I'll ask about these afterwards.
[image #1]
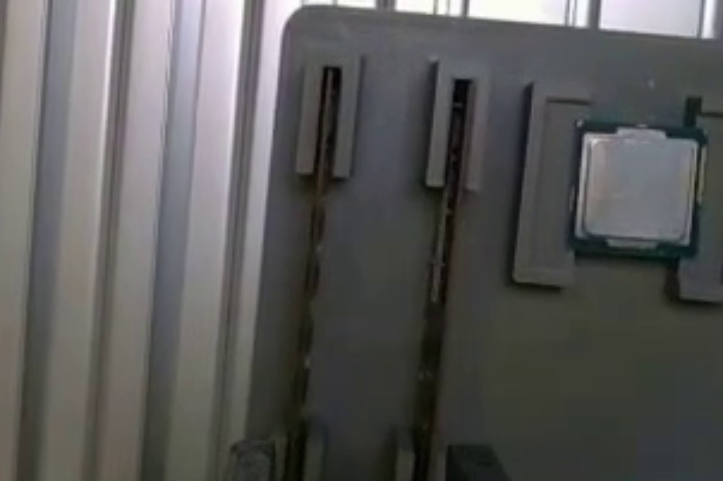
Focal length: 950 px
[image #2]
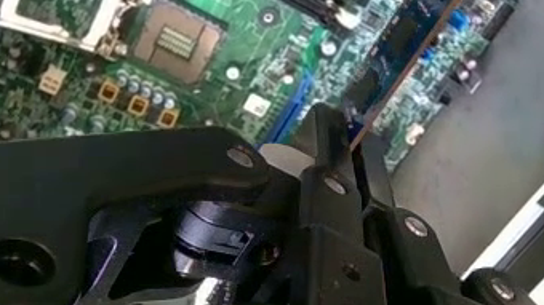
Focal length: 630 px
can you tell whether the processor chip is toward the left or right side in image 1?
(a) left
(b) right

b

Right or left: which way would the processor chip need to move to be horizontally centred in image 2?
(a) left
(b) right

b

